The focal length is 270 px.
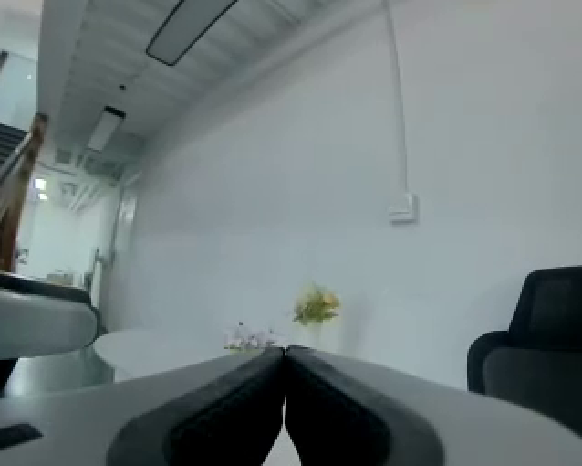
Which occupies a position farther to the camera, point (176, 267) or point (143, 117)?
point (143, 117)

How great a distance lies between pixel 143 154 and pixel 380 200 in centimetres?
342.5

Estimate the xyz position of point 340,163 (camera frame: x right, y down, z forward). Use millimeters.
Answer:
(195, -272, 1045)

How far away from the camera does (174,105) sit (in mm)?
2483

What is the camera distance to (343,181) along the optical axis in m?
1.019

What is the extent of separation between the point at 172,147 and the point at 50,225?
2807 millimetres

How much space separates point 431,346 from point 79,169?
15.695 ft

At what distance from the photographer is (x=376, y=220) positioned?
2.948ft

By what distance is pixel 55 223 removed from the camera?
138.02 inches

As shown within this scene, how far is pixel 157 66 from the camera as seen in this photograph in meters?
1.912

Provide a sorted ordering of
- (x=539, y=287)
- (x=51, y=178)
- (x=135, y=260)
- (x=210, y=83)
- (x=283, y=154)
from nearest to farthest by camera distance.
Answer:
(x=539, y=287), (x=283, y=154), (x=210, y=83), (x=135, y=260), (x=51, y=178)

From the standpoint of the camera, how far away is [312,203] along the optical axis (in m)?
1.110

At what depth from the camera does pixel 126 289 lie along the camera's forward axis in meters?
2.692

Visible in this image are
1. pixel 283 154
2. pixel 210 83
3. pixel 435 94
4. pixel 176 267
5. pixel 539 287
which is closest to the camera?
pixel 539 287

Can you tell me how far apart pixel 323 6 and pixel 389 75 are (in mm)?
834

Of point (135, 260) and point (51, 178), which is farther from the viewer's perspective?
point (51, 178)

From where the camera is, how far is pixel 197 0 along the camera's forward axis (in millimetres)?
966

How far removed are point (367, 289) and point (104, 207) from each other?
440.3 centimetres

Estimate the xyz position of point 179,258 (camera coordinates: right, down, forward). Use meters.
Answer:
(-0.792, 0.191, 1.880)

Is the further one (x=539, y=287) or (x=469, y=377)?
(x=469, y=377)

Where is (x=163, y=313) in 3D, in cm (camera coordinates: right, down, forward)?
(-95.6, 61.8, 193.8)

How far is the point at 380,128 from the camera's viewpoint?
0.938 meters

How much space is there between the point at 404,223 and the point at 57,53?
9.056ft
